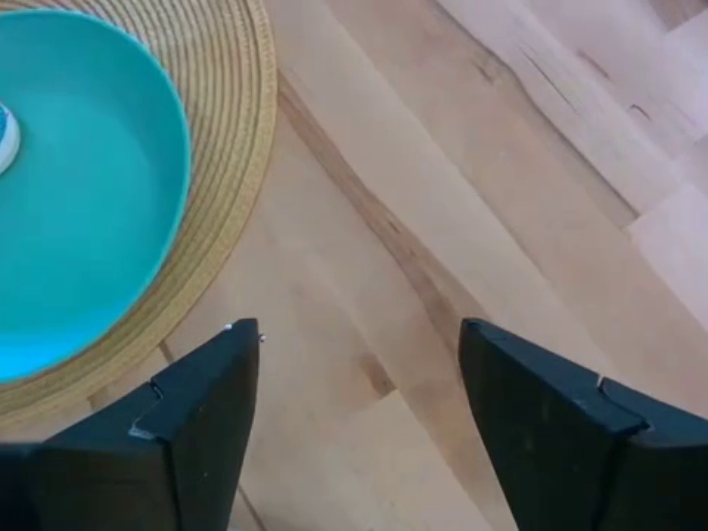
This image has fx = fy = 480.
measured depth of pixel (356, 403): 0.222 m
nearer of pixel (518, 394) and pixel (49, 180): pixel (518, 394)
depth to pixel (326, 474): 0.216 m
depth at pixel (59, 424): 0.223 m
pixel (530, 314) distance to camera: 0.228 m
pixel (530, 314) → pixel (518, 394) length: 0.156 m
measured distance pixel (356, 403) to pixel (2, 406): 0.175 m
